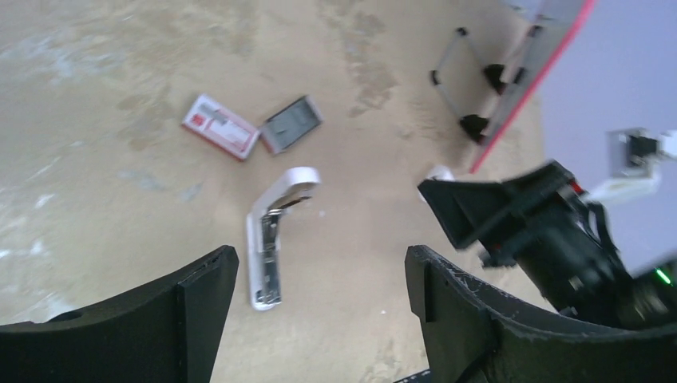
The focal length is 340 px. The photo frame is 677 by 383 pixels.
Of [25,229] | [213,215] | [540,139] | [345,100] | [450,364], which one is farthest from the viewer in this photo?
[540,139]

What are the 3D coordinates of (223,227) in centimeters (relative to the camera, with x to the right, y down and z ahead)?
(-12.4, 3.4, 35.1)

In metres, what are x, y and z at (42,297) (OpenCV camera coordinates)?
(-0.235, 0.080, 0.265)

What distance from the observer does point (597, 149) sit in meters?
0.718

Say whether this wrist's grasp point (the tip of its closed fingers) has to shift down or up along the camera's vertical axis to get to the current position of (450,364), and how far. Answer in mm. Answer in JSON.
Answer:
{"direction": "down", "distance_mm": 24}

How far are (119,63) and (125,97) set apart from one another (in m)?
0.032

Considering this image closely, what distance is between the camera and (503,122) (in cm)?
46.2

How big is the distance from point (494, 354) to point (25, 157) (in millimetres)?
347

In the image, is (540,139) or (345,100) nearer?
(345,100)

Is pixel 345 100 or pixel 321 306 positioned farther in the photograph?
pixel 345 100

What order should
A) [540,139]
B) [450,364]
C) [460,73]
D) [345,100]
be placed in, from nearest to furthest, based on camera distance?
[450,364] → [345,100] → [460,73] → [540,139]

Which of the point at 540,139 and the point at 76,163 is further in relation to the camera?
the point at 540,139

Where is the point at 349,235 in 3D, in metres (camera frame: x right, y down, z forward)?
(0.007, 0.053, 0.446)

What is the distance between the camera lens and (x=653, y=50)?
650 mm

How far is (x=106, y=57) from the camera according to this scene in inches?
11.96

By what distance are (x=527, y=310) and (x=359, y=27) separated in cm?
49.1

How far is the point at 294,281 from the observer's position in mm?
394

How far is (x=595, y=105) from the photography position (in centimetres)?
72.5

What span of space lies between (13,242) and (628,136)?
1.546ft

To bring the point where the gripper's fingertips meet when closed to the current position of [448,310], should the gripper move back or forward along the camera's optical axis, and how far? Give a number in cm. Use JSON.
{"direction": "back", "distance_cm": 4.7}

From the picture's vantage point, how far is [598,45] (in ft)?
2.377

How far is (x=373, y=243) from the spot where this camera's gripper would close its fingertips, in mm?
326

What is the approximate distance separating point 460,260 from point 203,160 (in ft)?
1.433

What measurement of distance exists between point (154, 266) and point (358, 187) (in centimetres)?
25.7

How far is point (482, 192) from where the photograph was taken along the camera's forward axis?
0.290 metres

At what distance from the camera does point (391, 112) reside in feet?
1.683

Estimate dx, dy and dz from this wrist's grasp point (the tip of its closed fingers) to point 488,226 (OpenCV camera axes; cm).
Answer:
(12.4, 0.0, 12.6)
